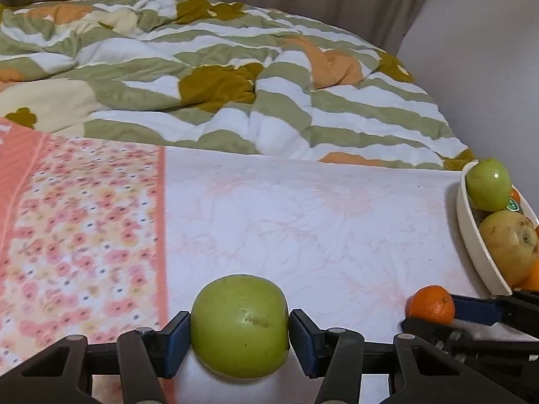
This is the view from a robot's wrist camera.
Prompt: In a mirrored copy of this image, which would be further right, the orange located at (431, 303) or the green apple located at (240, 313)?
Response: The green apple.

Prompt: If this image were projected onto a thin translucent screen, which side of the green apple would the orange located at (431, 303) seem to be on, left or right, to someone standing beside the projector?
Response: Right.

